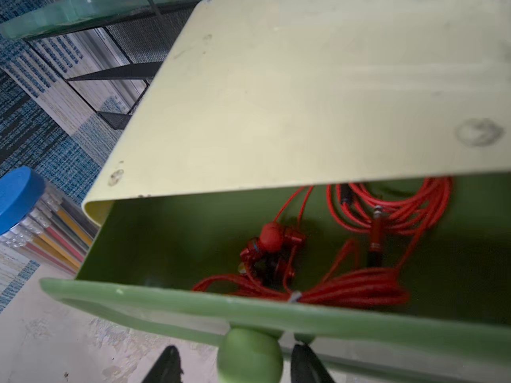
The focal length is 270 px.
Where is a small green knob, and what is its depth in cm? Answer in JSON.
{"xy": [249, 358], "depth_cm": 8.7}
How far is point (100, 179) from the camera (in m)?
0.141
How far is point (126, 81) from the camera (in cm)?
59.6
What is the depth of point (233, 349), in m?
0.089
